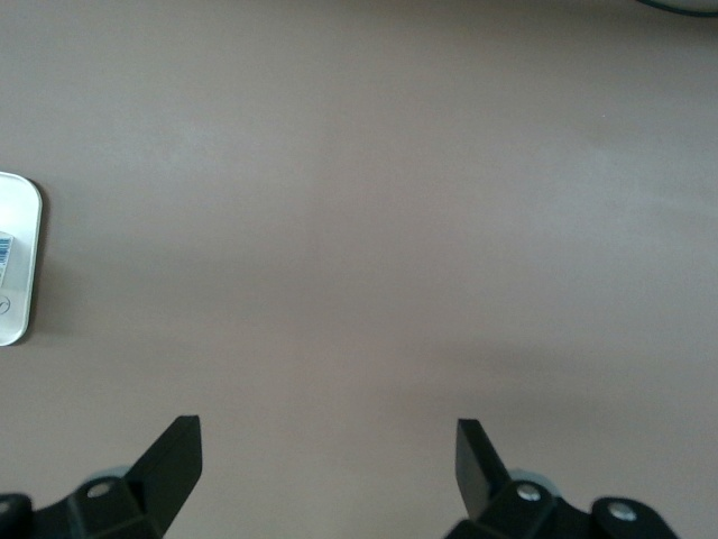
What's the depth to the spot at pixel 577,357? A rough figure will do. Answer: The distance between the camera and the spot at pixel 577,357 comes out to 587 mm.
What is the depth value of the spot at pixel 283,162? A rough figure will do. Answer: Looking through the camera, the spot at pixel 283,162 is about 554 mm away.
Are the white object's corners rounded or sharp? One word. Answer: Rounded
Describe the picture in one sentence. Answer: Two black gripper fingers reach in over a plain greyish-beige surface, with a white rounded object partly in view at the left edge and a bit of a dark-rimmed object in the top right corner.
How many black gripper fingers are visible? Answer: Two fingers
